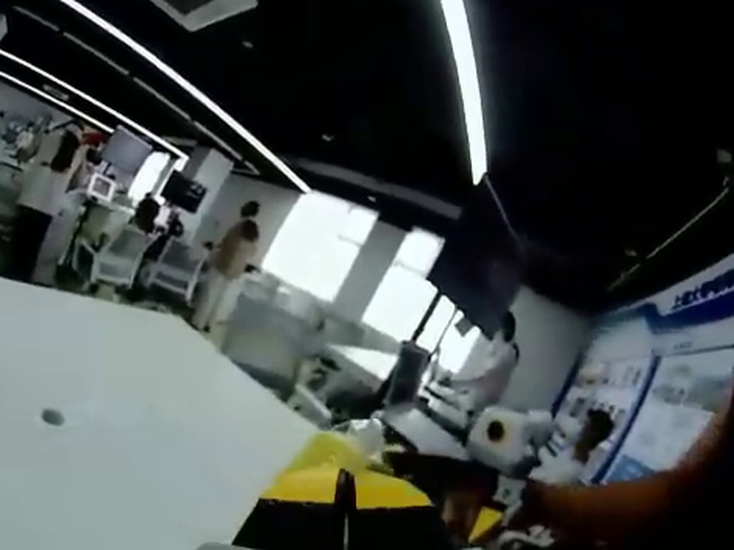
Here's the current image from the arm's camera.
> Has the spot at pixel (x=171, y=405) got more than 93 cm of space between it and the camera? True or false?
False.
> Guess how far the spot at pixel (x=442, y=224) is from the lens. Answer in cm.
About 445.4 cm.
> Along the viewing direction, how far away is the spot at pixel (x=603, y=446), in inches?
About 68.4 in.
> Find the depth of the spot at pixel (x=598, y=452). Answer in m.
About 1.741 m.
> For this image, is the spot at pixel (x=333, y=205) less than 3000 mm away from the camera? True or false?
False.
